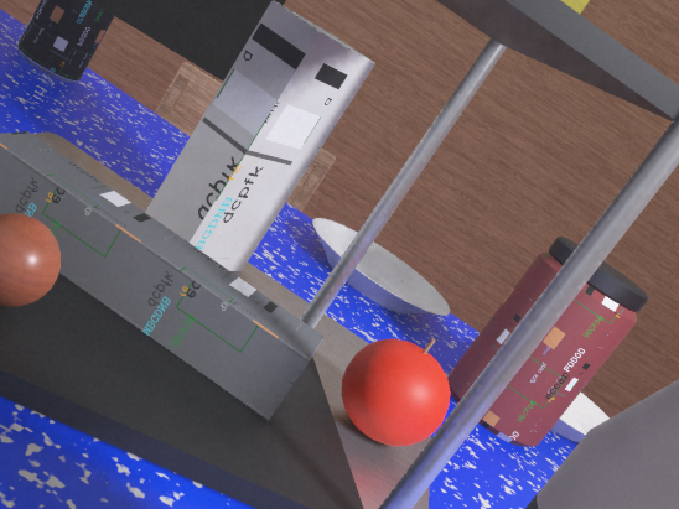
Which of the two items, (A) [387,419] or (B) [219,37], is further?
(B) [219,37]

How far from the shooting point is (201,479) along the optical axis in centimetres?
38.0

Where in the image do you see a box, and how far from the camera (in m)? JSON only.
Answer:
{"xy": [259, 135], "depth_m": 0.559}

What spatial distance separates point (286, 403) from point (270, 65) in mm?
209

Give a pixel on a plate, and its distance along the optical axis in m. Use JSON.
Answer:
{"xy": [381, 273], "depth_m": 0.905}

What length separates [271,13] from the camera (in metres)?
0.552

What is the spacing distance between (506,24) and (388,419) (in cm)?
22.3

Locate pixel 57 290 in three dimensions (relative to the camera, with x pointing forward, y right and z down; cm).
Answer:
(43.2, -13.7, 1.8)

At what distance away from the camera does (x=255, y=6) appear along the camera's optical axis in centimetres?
61.8

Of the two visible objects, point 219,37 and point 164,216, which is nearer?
point 164,216

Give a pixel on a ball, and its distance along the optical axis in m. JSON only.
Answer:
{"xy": [11, 259], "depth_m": 0.365}

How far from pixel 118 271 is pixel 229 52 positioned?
0.238 m

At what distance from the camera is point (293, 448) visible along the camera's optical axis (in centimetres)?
43.6

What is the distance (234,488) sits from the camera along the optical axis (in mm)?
385

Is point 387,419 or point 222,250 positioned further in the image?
point 222,250

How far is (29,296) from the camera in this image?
0.376 metres

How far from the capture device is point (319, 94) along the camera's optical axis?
0.586 metres

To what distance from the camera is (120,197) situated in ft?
1.574

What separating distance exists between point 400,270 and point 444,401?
0.403m

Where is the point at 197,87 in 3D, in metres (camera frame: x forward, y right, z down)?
(2.079, -0.329, -0.388)
